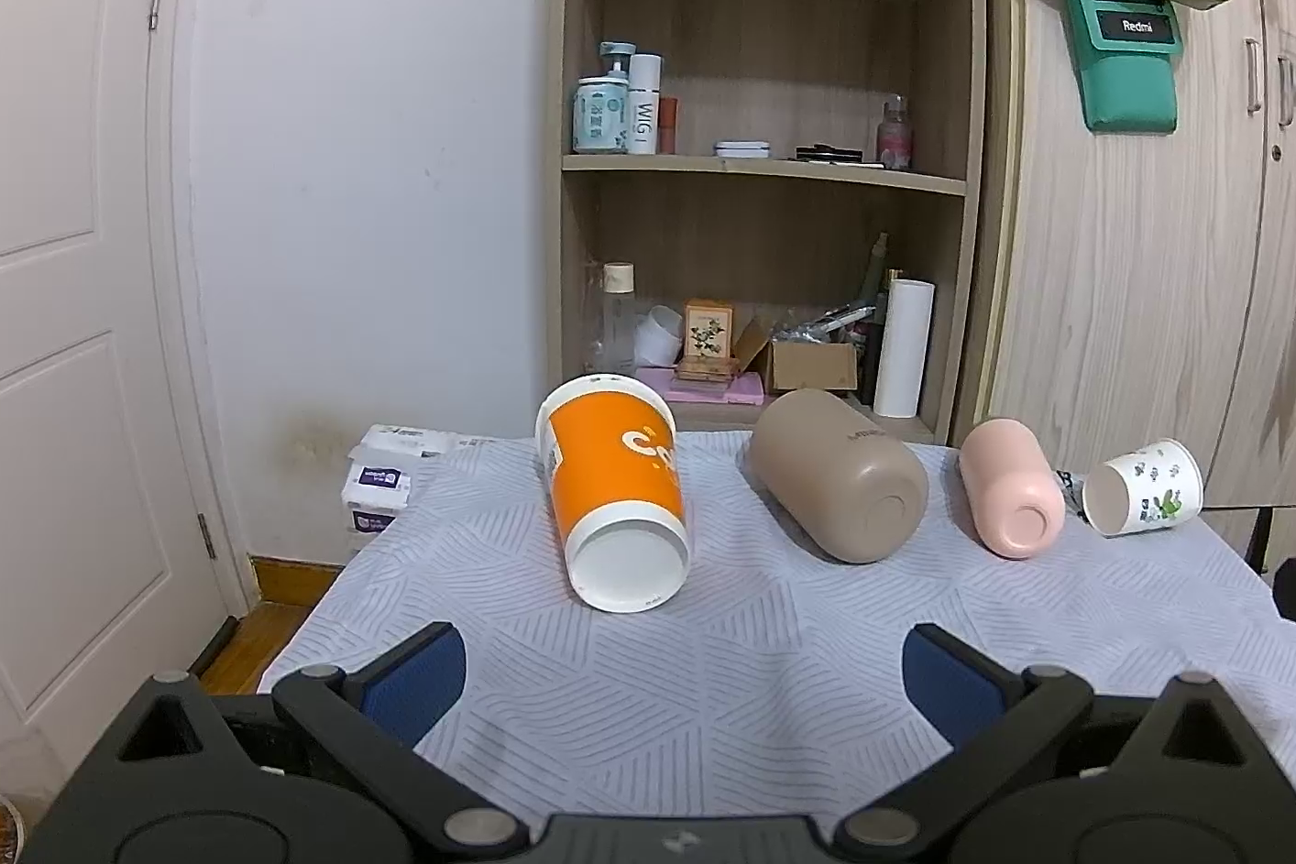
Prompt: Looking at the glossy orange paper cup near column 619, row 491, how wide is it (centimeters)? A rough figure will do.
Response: about 7 cm

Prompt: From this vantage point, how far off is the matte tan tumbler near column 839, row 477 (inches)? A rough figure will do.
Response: about 14 in

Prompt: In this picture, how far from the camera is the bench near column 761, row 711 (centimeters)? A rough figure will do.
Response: about 27 cm

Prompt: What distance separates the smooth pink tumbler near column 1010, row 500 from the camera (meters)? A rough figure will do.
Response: about 0.36 m

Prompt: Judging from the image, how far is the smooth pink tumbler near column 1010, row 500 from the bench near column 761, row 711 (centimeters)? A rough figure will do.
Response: about 20 cm

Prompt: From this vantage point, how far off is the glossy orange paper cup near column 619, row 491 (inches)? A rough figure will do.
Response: about 13 in

